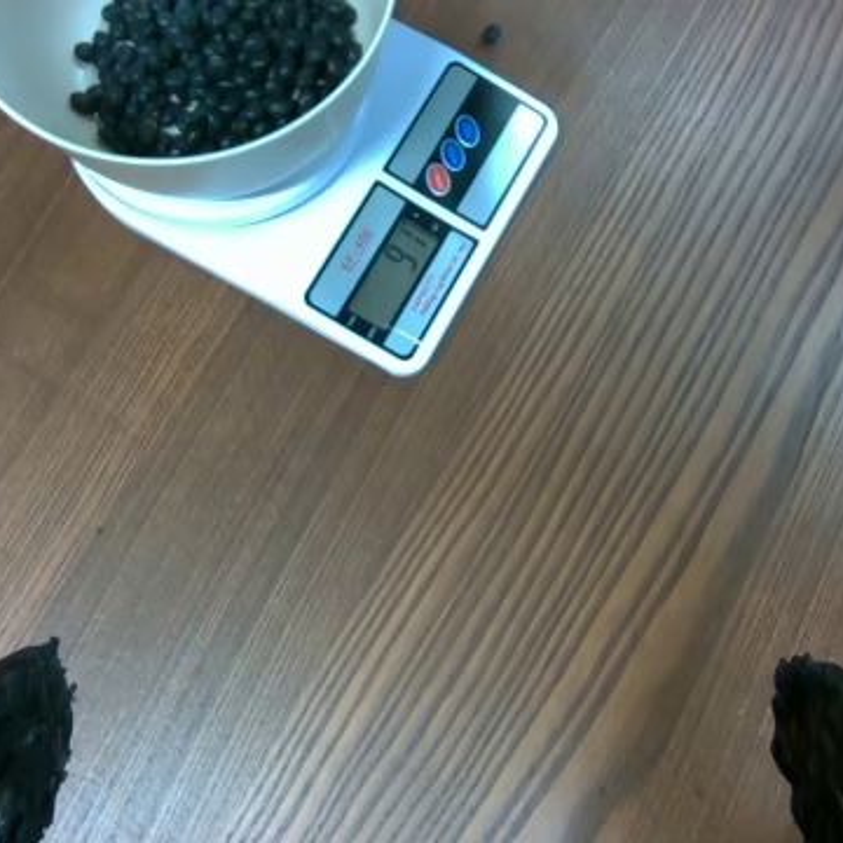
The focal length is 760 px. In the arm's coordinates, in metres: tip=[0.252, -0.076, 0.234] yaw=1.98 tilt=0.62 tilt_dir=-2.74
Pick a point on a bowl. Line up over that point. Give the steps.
Bowl: at (12, 36)
Where the gripper would land: (433, 592)
Error right in the picture ≈ -0.168 m
Error up in the picture ≈ 0.216 m
Picture right, in the arm's axes = (cos(yaw), sin(yaw)) = (cos(1.98), sin(1.98)) = (-0.398, 0.917)
Picture up, in the arm's axes = (-sin(yaw), cos(yaw)) = (-0.917, -0.398)
Move = error right · picture right + error up · picture up = -0.168 · (-0.398, 0.917) + 0.216 · (-0.917, -0.398) = (-0.131, -0.240) m
New position = tip + move = (0.252, -0.076) + (-0.131, -0.240) = (0.121, -0.316) m
Distance to move = √((-0.131)² + (-0.240)²) = 0.273 m
Already lined up (within 0.02 m)? 0.273 ≥ 0.02, so no
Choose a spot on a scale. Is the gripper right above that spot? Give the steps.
Scale: at (357, 247)
Where the gripper would land: (433, 592)
Error right in the picture ≈ -0.036 m
Error up in the picture ≈ 0.153 m
Picture right, in the arm's axes = (cos(yaw), sin(yaw)) = (cos(1.98), sin(1.98)) = (-0.398, 0.917)
Picture up, in the arm's axes = (-sin(yaw), cos(yaw)) = (-0.917, -0.398)
Move = error right · picture right + error up · picture up = -0.036 · (-0.398, 0.917) + 0.153 · (-0.917, -0.398) = (-0.126, -0.094) m
New position = tip + move = (0.252, -0.076) + (-0.126, -0.094) = (0.126, -0.170) m
Distance to move = √((-0.126)² + (-0.094)²) = 0.157 m
Lined up (within 0.02 m)? 0.157 ≥ 0.02, so no
